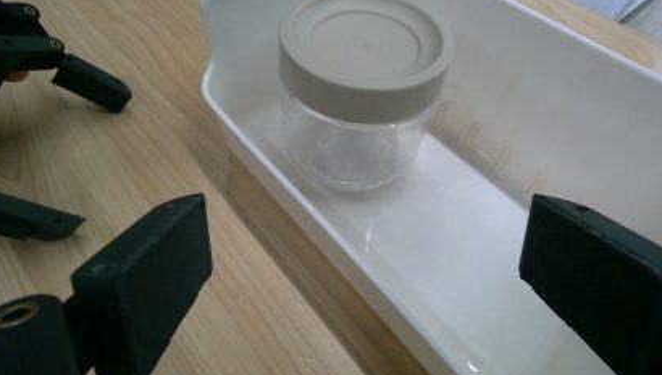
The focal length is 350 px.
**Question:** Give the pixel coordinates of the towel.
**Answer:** I can't find the towel in this picture.

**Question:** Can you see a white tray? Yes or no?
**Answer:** yes

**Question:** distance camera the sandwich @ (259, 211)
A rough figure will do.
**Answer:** There isn't a sandwich in this view.

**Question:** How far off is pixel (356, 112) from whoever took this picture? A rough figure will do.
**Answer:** approx. 15 cm

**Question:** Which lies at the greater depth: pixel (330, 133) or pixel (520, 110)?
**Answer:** pixel (520, 110)

